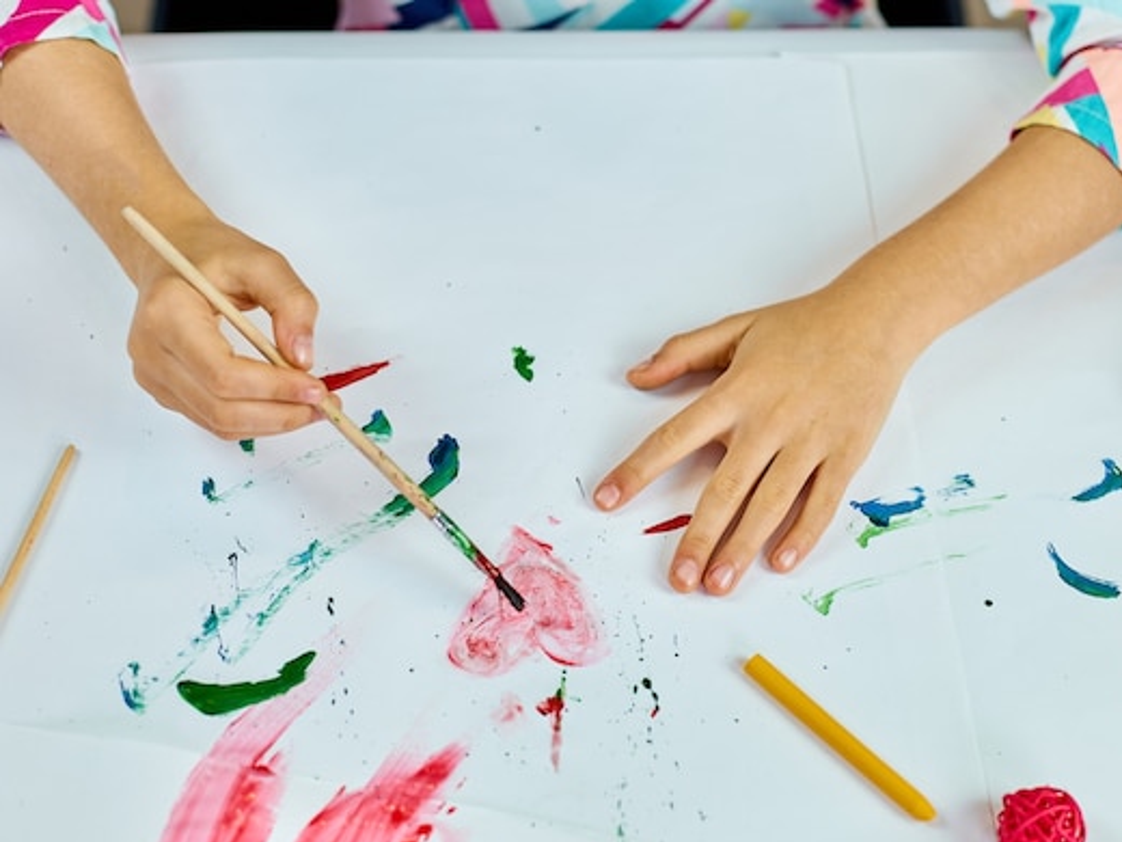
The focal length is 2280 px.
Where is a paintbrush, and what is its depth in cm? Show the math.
Position in the image: (326, 402)
Edges: (124, 208), (521, 601)
Apparent span = sqrt((521 - 124)^2 + (601 - 208)^2) = 559 px
True span ≈ 19.0 cm
Depth = focal length * true span / apparent span = 2280 * 19.0 / 559 = 77.5 cm
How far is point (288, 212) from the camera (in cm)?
88.5
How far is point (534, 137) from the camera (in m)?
0.910
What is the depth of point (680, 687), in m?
0.752
